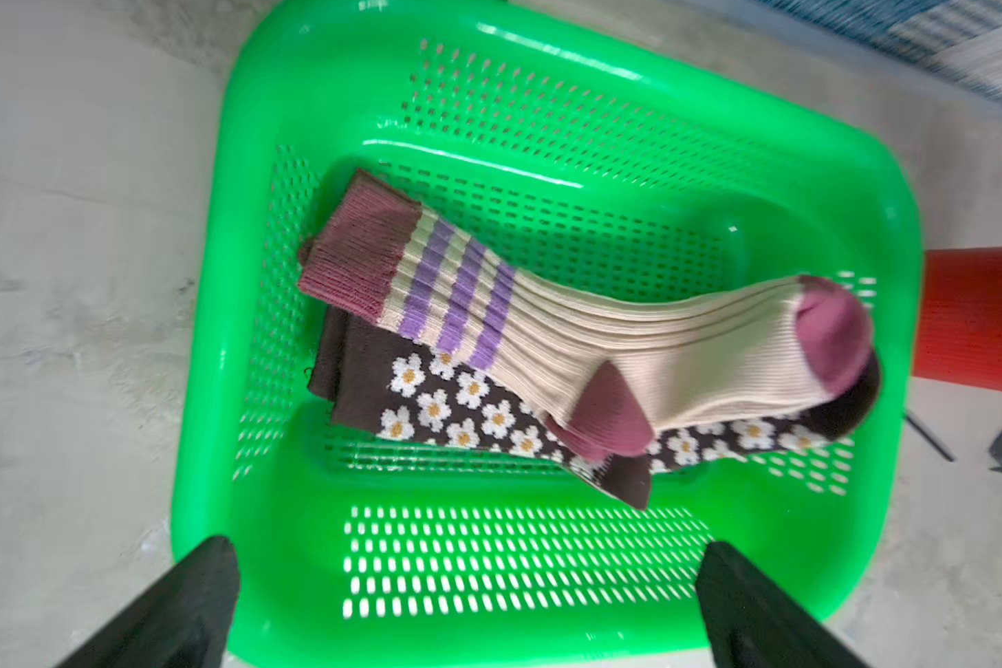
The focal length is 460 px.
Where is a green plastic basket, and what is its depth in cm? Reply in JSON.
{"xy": [647, 181], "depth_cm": 29.5}
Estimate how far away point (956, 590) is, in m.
0.450
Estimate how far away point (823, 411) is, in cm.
26.3
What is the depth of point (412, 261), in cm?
22.7
